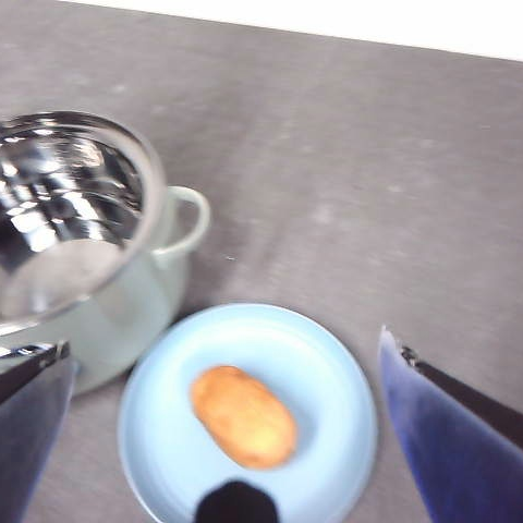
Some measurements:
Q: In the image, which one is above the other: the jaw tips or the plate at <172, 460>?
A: The jaw tips.
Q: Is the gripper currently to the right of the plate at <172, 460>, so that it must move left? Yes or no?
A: Yes.
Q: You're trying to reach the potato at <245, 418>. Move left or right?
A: Right.
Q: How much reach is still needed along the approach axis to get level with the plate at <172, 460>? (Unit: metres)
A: 0.193 metres.
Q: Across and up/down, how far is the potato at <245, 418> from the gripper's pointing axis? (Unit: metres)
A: Right by 0.013 metres, down by 0.162 metres.
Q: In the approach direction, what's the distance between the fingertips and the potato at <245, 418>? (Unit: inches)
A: 6.8 inches.
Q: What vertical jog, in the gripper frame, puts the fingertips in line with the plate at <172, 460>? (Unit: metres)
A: Down by 0.218 metres.
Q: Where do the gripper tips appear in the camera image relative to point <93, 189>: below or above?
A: Below.
